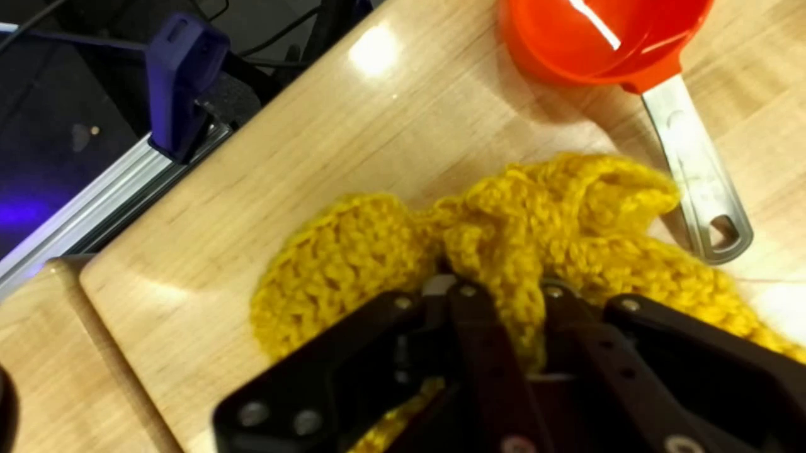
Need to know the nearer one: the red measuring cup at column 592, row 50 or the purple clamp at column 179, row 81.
The red measuring cup.

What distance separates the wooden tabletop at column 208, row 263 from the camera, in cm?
21.0 centimeters.

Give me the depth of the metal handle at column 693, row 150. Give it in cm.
16.1 centimeters.

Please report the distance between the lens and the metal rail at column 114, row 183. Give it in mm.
290 millimeters.

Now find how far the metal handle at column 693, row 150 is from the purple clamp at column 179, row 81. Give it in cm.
23.7 centimeters.

